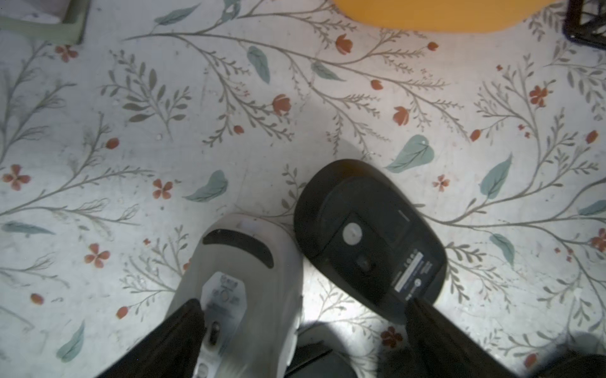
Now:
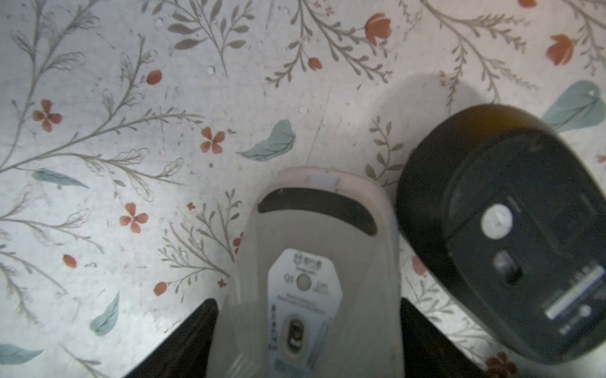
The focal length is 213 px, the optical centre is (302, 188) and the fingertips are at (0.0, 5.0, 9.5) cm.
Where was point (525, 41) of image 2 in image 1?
[378, 110]
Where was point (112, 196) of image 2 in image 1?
[77, 239]
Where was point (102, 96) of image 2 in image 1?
[67, 159]
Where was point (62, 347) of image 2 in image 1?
[30, 377]
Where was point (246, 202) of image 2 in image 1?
[192, 234]
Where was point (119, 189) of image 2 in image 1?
[83, 233]
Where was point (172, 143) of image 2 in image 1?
[129, 193]
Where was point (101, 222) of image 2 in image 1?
[67, 262]
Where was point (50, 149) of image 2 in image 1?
[19, 205]
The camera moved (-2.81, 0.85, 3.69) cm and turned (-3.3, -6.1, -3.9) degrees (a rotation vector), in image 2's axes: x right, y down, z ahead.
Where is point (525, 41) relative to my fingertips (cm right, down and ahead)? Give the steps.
Same point in image 1: (378, 110)
Lens distortion: small
With the camera's turn undone = (378, 110) rotated by (3.3, 6.1, 3.9) degrees = (413, 98)
Shift in x = 413 - 525 = -112 px
Pixels from centre = 413 - 302 = 111 px
Depth = (focal length · move right - pixels from centre · move ahead) / shift = (213 · (-2.81) - 111 · 3.69) / (-112) = (-598.53 - 409.59) / (-112) = -1008.12 / (-112) = 9.0 cm
Right of the camera ≈ 9.5 cm
Down from the camera ≈ -5.9 cm
From the fingertips = (right, down, depth) - fingertips = (9.5, -5.9, 9.0) - (0.0, 5.0, 9.5) = (9.5, -10.9, -0.5) cm
If I closed now, would that point be between the fingertips? no
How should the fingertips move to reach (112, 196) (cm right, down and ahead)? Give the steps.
Same point in image 1: (77, 239)
Lens distortion: small, but non-square pixels can throw off triangulation
Estimated depth ≈ 10.5 cm
Right of the camera = (x - centre x) · depth / focal length = (112 - 302) · 10.5 / 213 = -9.4 cm
Down from the camera = (y - centre y) · depth / focal length = (196 - 188) · 10.5 / 213 = 0.4 cm
From the fingertips = (right, down, depth) - fingertips = (-9.4, 0.4, 10.5) - (0.0, 5.0, 9.5) = (-9.4, -4.6, 1.0) cm
If I closed now, would that point be between the fingertips? no
